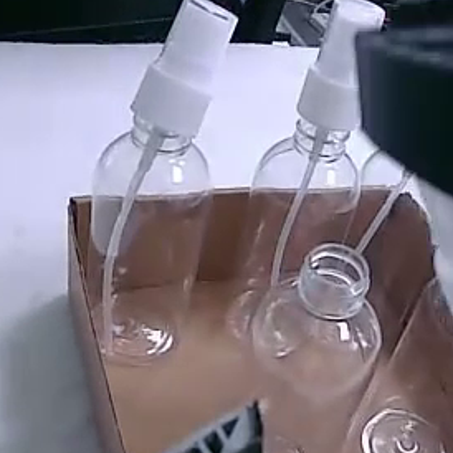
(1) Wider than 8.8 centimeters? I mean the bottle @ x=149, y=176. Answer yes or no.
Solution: no
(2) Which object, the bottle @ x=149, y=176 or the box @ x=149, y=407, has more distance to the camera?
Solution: the box
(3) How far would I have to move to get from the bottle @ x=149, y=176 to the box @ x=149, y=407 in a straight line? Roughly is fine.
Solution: 10 centimeters
